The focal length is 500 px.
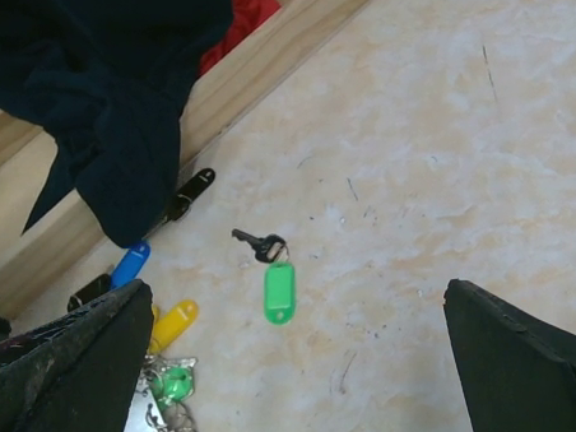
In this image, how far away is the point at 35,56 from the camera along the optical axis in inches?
16.71

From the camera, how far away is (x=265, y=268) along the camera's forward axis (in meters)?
0.380

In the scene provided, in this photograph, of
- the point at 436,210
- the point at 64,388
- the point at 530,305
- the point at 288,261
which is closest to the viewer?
the point at 64,388

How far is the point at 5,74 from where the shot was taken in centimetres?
42.9

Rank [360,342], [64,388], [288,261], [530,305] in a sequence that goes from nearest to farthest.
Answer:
[64,388] < [530,305] < [360,342] < [288,261]

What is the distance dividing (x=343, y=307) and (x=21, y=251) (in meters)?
0.277

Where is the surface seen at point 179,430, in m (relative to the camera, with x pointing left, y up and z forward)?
(0.073, -0.145, 0.339)

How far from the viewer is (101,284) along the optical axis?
0.429 metres

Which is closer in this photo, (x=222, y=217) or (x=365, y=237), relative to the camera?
(x=365, y=237)

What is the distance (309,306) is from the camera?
0.348 meters

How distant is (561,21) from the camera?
391mm

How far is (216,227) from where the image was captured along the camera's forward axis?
42.1 cm

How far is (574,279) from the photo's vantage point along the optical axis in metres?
0.287

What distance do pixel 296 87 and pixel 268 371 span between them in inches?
10.41

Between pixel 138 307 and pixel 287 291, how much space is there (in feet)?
0.739

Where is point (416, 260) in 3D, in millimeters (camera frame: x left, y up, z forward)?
(-87, -30, 334)

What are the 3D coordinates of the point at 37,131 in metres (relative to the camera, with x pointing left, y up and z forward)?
(0.288, 0.097, 0.588)

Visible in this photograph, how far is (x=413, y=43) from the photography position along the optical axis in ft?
1.452

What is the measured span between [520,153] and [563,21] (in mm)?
135

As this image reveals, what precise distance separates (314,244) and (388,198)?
0.213 ft

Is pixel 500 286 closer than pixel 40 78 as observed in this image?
Yes

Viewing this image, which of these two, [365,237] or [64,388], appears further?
[365,237]

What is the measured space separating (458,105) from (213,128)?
22.6 cm
